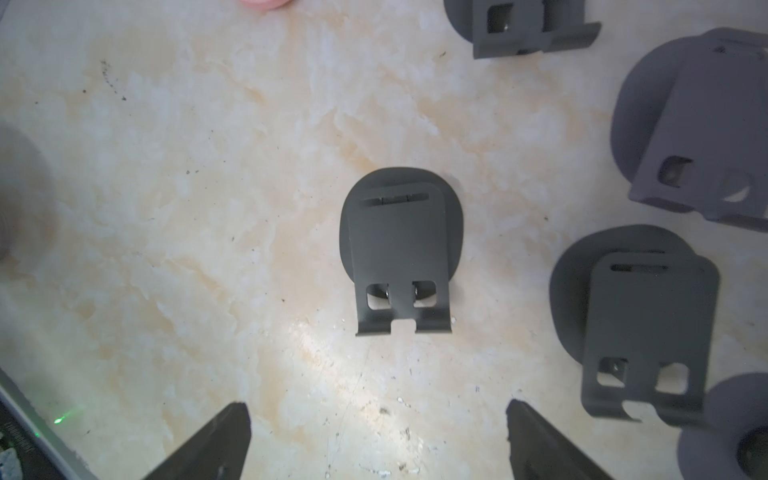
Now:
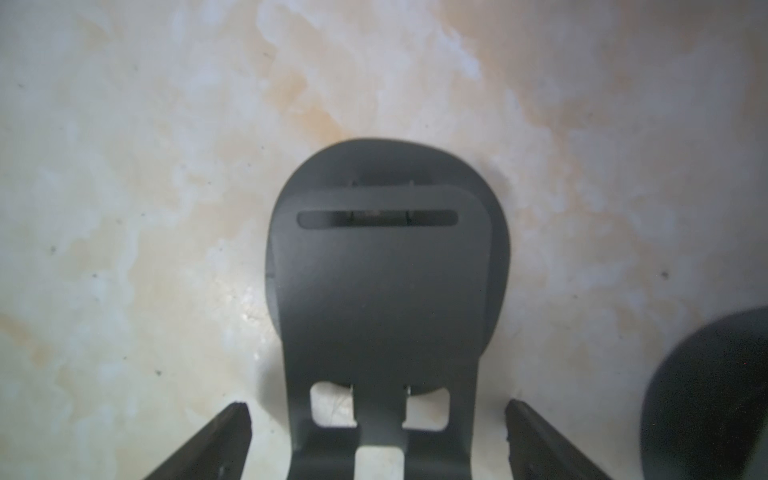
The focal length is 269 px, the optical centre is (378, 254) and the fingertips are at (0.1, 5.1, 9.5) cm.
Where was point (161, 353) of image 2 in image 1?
[284, 289]
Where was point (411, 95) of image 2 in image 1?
[406, 145]
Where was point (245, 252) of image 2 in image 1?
[329, 230]
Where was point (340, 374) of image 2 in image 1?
[380, 277]
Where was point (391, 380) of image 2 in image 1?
[405, 278]
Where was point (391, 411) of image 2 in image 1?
[407, 297]
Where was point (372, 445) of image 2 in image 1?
[399, 318]
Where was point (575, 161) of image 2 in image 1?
[490, 167]
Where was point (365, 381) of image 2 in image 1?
[392, 280]
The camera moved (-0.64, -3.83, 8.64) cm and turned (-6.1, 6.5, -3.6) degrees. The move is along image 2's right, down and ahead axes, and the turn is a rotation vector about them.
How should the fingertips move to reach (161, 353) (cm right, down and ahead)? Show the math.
Match in image 1: (284, 289)
Lens distortion: small
With the camera's turn undone = (284, 289) rotated by (6.1, -6.5, 3.6) degrees = (248, 254)
Parallax in y = 254 - 353 = -99 px
Pixels from centre = 254 - 254 = 0 px
Depth = (focal length * move down - pixels from centre * move ahead) / parallax = (269 * (-3.83) - 0 * 8.64) / (-99) = (-1030.27 - 0) / (-99) = -1030.27 / (-99) = 10.4 cm
Right of the camera ≈ -8.4 cm
Down from the camera ≈ 3.5 cm
Offset = (right, down, depth) - fingertips = (-8.4, 3.5, 10.4) - (0.1, 5.1, 9.5) = (-8.5, -1.6, 0.9) cm
Between the fingers? no
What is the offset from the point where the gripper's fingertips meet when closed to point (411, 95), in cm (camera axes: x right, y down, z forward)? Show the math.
Match in image 1: (406, 145)
Lens distortion: small
With the camera's turn undone = (406, 145) rotated by (6.1, -6.5, 3.6) degrees = (384, 112)
Parallax in x = 384 - 411 = -27 px
Pixels from centre = 384 - 378 = 6 px
Depth = (focal length * move right - pixels from centre * move ahead) / parallax = (269 * (-0.64) - 6 * 8.64) / (-27) = (-172.16 - 51.84) / (-27) = -224 / (-27) = 8.3 cm
Right of the camera ≈ 1.0 cm
Down from the camera ≈ -4.6 cm
Offset = (right, down, depth) - fingertips = (1.0, -4.6, 8.3) - (0.1, 5.1, 9.5) = (0.9, -9.7, -1.2) cm
Between the fingers? no
